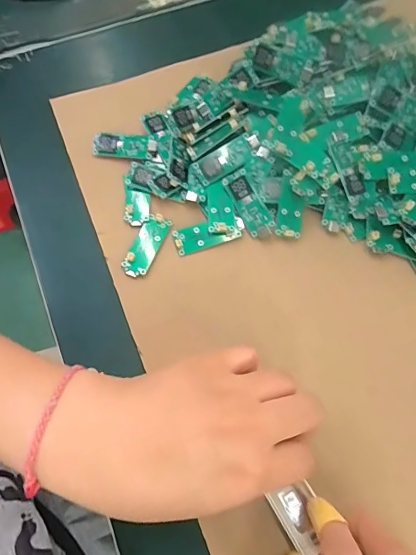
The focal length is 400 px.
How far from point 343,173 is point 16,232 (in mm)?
1009

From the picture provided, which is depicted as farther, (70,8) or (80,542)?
(70,8)

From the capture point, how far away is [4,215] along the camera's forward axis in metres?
1.031

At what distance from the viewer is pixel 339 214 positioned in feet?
0.975

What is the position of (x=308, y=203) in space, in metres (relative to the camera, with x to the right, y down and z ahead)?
(0.074, -0.054, 0.298)

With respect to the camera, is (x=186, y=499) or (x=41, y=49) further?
(x=41, y=49)

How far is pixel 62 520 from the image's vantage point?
27.8 centimetres

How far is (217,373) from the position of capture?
203 mm

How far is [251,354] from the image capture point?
22.0cm

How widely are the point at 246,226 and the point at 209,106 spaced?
10.5cm

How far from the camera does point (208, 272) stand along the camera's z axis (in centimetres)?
30.0

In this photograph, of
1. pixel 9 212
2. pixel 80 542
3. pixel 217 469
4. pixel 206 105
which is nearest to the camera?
pixel 217 469

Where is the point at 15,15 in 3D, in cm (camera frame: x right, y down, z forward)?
(-18.0, -24.4, 37.8)

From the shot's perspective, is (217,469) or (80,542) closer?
(217,469)

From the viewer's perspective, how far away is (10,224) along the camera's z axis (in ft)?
3.494

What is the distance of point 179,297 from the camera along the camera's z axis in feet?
0.992

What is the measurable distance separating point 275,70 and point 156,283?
0.186 m

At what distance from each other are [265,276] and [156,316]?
88 mm

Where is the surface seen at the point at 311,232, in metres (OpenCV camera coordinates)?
(0.076, -0.033, 0.298)

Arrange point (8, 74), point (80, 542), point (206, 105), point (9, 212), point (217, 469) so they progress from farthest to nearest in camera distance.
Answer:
point (9, 212), point (8, 74), point (206, 105), point (80, 542), point (217, 469)

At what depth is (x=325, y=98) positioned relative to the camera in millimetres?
292

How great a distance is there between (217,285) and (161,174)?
9.6 centimetres

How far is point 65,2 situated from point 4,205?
0.719 meters
